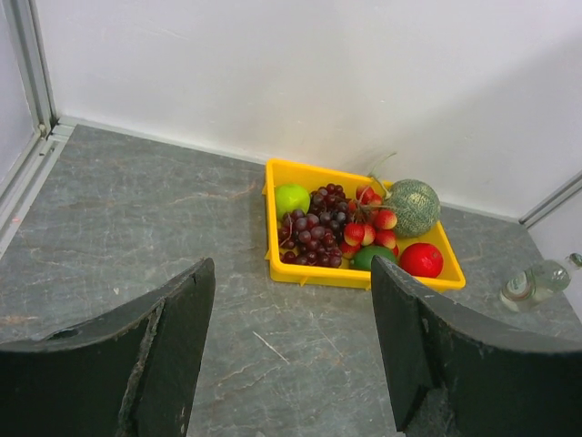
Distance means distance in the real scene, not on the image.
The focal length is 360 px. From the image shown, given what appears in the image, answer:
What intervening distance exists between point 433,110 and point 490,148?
194 millimetres

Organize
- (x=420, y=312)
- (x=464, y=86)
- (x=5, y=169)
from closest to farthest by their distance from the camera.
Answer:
(x=420, y=312)
(x=5, y=169)
(x=464, y=86)

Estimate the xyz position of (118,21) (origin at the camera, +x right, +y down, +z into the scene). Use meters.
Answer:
(-0.279, -0.310, 0.553)

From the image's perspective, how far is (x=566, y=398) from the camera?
0.152 ft

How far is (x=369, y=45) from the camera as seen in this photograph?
609mm

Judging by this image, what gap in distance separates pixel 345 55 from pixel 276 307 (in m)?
0.443

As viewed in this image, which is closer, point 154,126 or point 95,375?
point 95,375

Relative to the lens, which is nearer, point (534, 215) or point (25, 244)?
point (25, 244)

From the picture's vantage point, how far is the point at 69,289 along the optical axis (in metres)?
0.471

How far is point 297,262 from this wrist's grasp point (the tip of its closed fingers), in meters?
0.443

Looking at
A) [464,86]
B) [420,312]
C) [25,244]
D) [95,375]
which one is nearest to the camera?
[95,375]

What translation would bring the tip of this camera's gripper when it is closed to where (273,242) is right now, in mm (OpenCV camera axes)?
(-34, 17, 411)

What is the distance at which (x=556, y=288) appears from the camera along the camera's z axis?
65.8 cm

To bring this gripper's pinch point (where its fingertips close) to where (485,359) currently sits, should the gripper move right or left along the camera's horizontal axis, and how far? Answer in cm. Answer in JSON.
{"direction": "right", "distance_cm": 3.4}

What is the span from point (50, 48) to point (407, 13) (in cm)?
58.6

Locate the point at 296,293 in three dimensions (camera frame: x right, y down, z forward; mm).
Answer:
(-1, 122, 588)

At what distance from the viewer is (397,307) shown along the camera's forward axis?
0.358 ft

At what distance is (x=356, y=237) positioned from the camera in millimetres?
622

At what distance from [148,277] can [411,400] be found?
49.1 cm

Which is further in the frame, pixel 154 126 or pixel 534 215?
pixel 534 215

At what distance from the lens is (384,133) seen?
0.749m

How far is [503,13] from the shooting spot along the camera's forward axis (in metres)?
0.582

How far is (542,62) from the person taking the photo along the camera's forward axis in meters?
0.651

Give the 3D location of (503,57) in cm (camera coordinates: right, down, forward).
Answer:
(37.5, -29.3, 64.0)

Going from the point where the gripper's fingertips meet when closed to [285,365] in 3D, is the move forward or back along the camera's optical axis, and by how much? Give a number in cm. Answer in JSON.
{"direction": "forward", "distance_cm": 35.9}

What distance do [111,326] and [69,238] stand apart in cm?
52.3

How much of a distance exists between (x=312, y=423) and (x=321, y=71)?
564 mm
